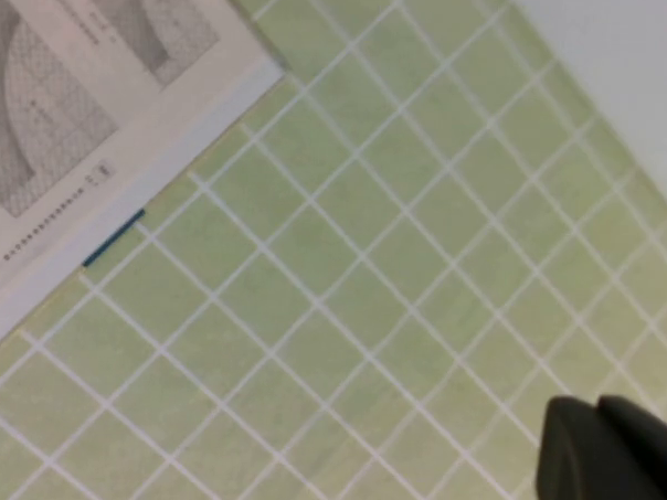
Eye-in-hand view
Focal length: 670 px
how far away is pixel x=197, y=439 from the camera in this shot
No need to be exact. 376 mm
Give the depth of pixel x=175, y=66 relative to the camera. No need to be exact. 361 mm
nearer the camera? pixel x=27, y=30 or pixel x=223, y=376 pixel x=27, y=30
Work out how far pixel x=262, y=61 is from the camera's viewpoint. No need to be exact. 379 mm
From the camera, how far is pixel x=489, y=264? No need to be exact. 435 mm
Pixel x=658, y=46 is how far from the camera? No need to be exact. 387 mm
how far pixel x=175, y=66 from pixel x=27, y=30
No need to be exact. 72 mm
